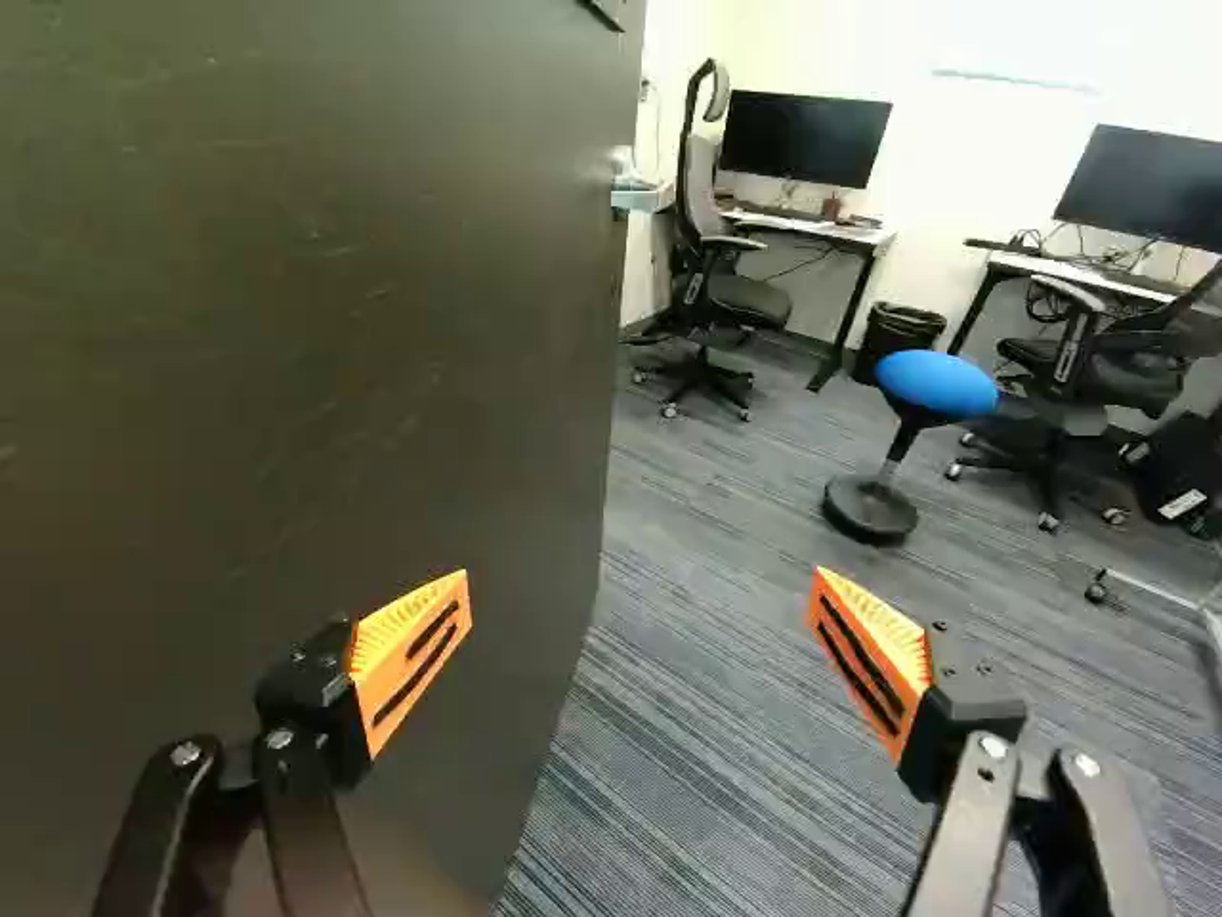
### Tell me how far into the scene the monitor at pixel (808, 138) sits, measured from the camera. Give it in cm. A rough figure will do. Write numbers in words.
two hundred twenty-six centimetres

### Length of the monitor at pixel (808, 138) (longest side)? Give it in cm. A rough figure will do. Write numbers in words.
seventy-seven centimetres

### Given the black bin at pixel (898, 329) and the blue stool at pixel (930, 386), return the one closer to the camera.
the blue stool

